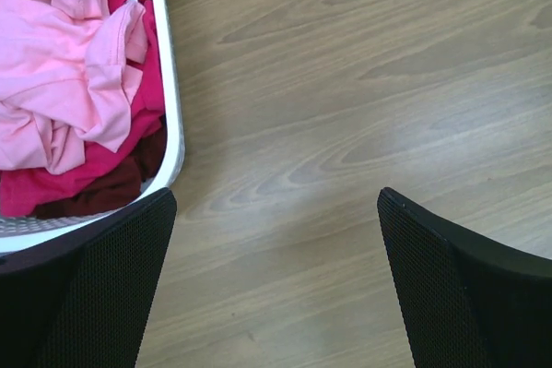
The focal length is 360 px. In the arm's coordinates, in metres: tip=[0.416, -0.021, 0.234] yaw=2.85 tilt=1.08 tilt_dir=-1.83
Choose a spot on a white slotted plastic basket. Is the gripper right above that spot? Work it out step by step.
White slotted plastic basket: at (13, 233)
Going straight down, the gripper lands at: (297, 208)
Gap right in the picture ≈ -0.235 m
Gap up in the picture ≈ -0.021 m
Picture right, in the arm's axes = (cos(yaw), sin(yaw)) = (cos(2.85), sin(2.85)) = (-0.958, 0.287)
Picture up, in the arm's axes = (-sin(yaw), cos(yaw)) = (-0.287, -0.958)
Move = gap right × picture right + gap up × picture up = -0.235 × (-0.958, 0.287) + (-0.021) × (-0.287, -0.958) = (0.231, -0.047) m
Goal = tip + move = (0.416, -0.021) + (0.231, -0.047) = (0.647, -0.068) m
Distance to move = √(0.231² + (-0.047)²) = 0.236 m
Lined up (within 0.02 m)? 0.236 ≥ 0.02, so no
